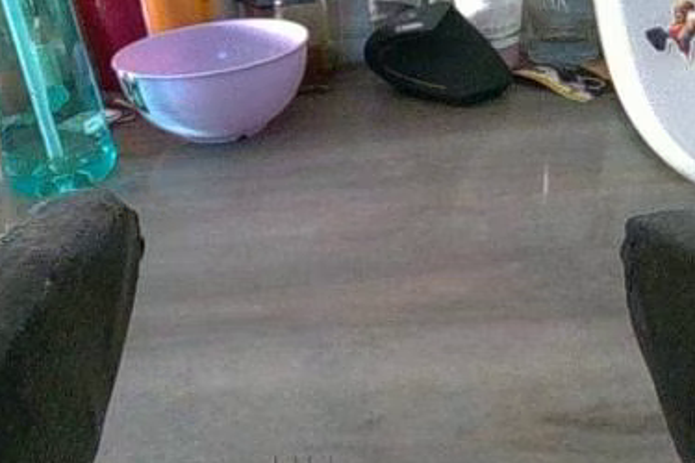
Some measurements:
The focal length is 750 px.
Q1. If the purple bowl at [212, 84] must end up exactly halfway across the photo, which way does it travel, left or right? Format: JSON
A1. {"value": "right"}

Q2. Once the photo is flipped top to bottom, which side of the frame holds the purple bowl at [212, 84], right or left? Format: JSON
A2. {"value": "left"}

